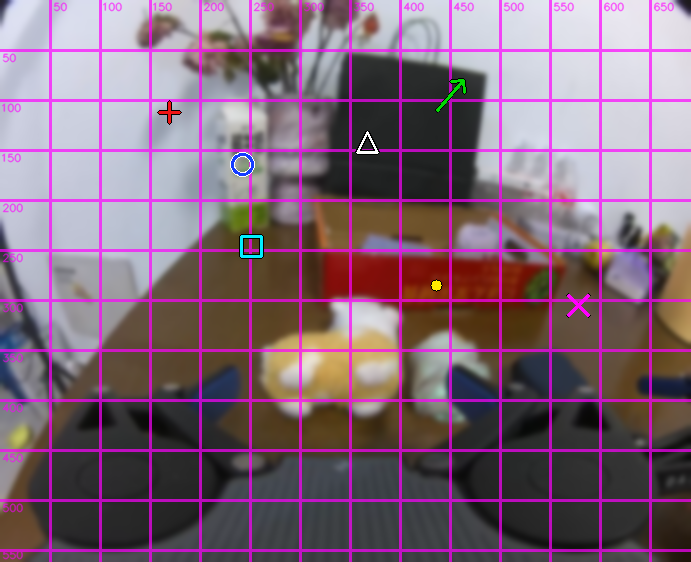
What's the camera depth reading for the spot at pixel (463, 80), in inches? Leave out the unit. 17
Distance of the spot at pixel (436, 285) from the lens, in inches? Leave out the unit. 14
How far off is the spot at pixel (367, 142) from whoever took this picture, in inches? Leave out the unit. 20
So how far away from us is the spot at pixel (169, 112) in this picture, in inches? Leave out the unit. 23
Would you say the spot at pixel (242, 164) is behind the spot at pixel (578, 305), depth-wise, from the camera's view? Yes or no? yes
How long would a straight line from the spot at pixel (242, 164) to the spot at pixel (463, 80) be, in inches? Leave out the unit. 16
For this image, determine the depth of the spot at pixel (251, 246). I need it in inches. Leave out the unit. 19
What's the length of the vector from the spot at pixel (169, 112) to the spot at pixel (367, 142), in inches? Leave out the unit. 18
